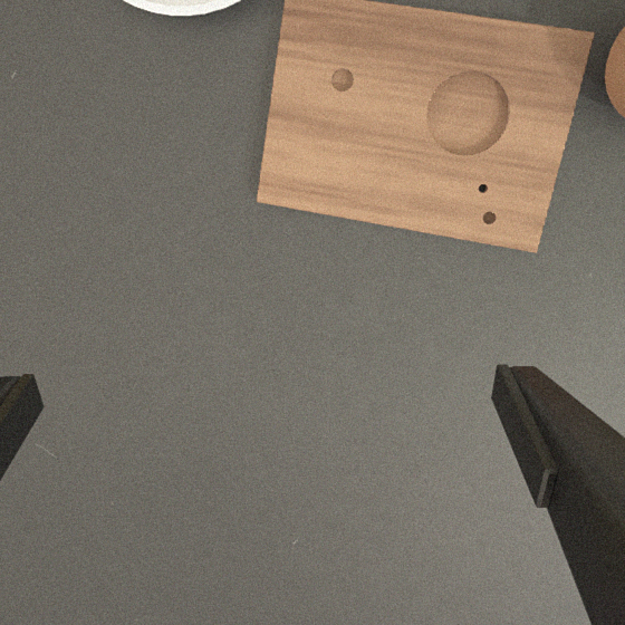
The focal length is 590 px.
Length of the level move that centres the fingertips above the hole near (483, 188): 7.1 cm
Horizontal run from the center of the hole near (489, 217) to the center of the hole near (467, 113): 5.5 cm
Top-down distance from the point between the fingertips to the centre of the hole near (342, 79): 8.7 cm
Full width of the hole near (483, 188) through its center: 0.5 cm
